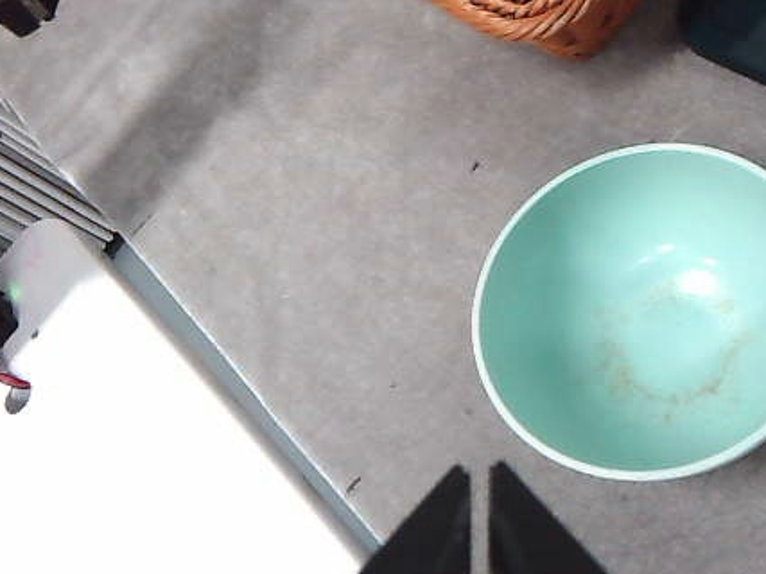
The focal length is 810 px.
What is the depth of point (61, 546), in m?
0.396
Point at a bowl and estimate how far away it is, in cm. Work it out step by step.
Pixel: (655, 309)
Endpoints: (653, 146), (653, 478)
Apparent size = 478 - 146 = 332 px
Actual size: about 11.9 cm
Depth = focal length * actual size / apparent size = 810 * 11.9 / 332 = 29.0 cm
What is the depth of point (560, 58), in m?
0.390
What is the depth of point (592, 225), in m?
0.316
